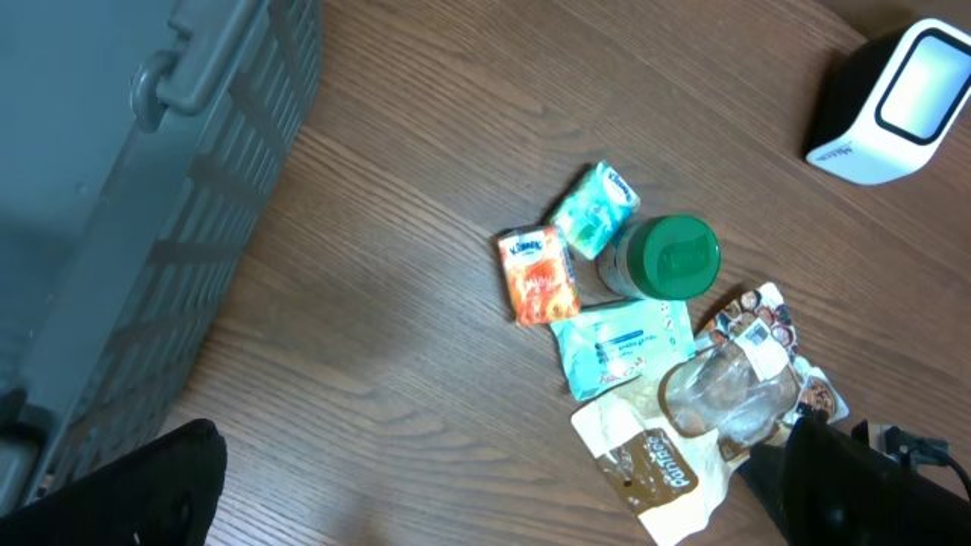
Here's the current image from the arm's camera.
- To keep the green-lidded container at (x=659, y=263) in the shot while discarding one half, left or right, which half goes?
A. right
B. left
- B
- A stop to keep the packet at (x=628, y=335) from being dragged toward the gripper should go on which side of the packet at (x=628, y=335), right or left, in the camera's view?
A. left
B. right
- A
